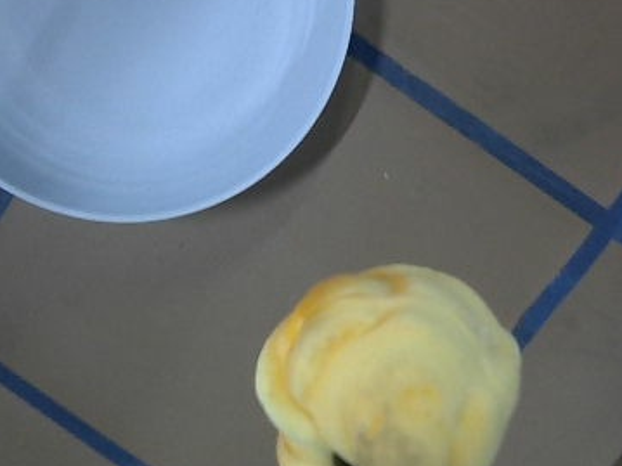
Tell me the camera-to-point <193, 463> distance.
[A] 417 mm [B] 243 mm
[A]

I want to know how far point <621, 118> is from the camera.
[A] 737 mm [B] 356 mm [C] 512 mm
[B]

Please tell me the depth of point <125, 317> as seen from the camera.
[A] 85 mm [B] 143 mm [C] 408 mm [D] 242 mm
[C]

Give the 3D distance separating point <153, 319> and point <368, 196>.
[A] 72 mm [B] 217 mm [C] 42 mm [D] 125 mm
[D]

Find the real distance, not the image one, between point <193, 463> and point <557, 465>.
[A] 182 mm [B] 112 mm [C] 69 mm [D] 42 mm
[A]

